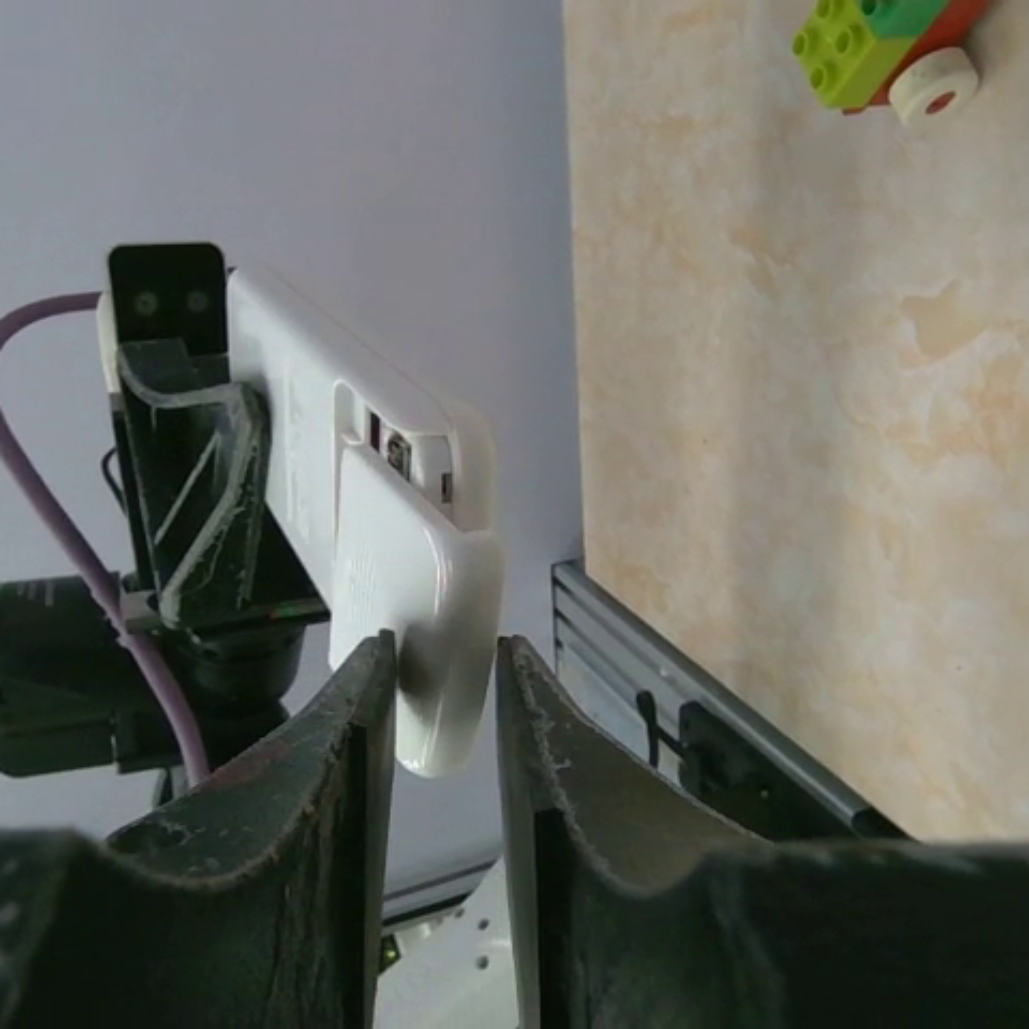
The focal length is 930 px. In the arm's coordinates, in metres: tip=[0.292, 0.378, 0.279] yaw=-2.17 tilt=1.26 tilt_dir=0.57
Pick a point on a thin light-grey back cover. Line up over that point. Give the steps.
Thin light-grey back cover: at (414, 573)
Spot straight below the gripper: (445, 648)
Error right in the image ≈ -0.004 m
Error up in the image ≈ 0.013 m
Image right, in the arm's axes = (cos(yaw), sin(yaw)) = (cos(-2.17), sin(-2.17)) = (-0.564, -0.826)
Image up, in the arm's axes = (-sin(yaw), cos(yaw)) = (0.826, -0.564)
Move = error right × image right + error up × image up = -0.004 × (-0.564, -0.826) + 0.013 × (0.826, -0.564) = (0.013, -0.004) m
New position = tip + move = (0.292, 0.378) + (0.013, -0.004) = (0.305, 0.374) m
Length of the move = √(0.013² + (-0.004)²) = 0.014 m
Lined up before the move (within 0.02 m)? 0.014 < 0.02, so yes
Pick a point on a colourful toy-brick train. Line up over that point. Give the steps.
Colourful toy-brick train: at (880, 46)
Spot straight below the gripper: (445, 648)
Error right in the image ≈ -0.170 m (as if seen from straight overhead; perspective puts the point's pixel right of the landing spot)
Error up in the image ≈ 0.085 m
Image right, in the arm's axes = (cos(yaw), sin(yaw)) = (cos(-2.17), sin(-2.17)) = (-0.564, -0.826)
Image up, in the arm's axes = (-sin(yaw), cos(yaw)) = (0.826, -0.564)
Move = error right × image right + error up × image up = -0.170 × (-0.564, -0.826) + 0.085 × (0.826, -0.564) = (0.166, 0.092) m
New position = tip + move = (0.292, 0.378) + (0.166, 0.092) = (0.458, 0.470) m
Length of the move = √(0.166² + 0.092²) = 0.190 m
Lined up before the move (within 0.02 m)? 0.190 ≥ 0.02, so no
